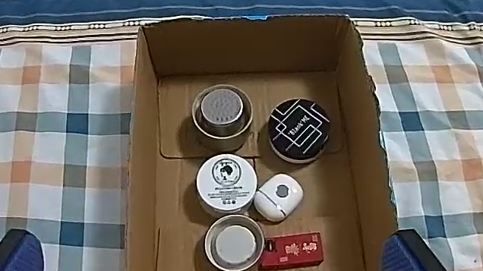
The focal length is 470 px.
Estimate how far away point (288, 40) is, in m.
0.576
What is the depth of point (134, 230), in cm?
43.5
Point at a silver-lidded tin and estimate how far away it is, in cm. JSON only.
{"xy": [233, 244], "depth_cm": 49.0}
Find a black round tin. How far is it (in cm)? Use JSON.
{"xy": [298, 128], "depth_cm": 55.5}
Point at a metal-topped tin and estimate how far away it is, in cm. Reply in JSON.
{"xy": [222, 111], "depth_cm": 54.0}
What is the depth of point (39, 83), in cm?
63.5
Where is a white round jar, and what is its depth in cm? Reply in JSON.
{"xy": [226, 182], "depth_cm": 51.9}
